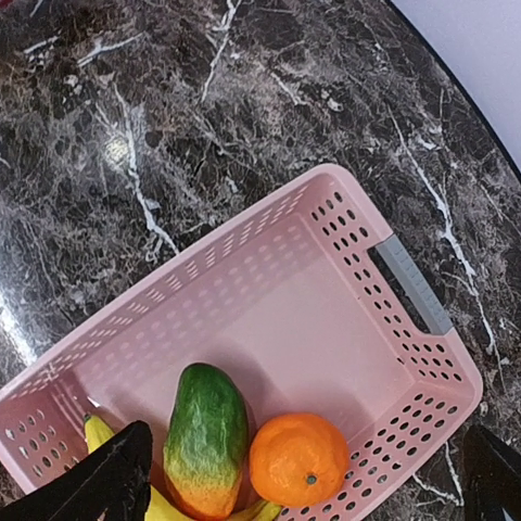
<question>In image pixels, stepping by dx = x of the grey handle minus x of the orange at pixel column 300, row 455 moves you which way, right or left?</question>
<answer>Right.</answer>
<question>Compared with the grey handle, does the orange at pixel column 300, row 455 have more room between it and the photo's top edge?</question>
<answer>Yes.</answer>
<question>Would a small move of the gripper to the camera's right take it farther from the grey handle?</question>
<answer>No.</answer>
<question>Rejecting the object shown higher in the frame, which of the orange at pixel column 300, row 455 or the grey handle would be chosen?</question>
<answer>The orange.</answer>
